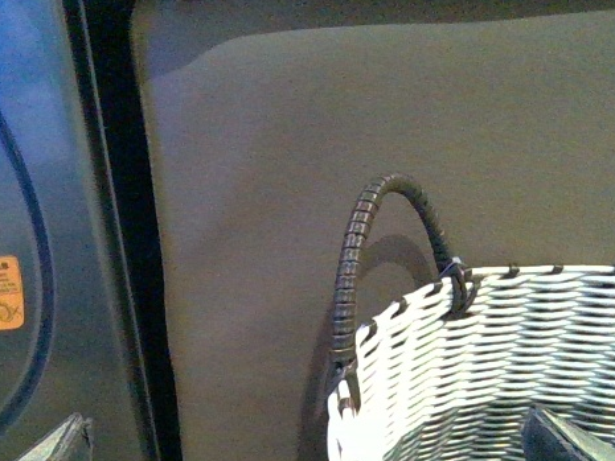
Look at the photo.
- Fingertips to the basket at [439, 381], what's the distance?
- 0.310 m
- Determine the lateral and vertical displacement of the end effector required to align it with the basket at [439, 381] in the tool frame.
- 0.128 m to the right and 0.169 m down
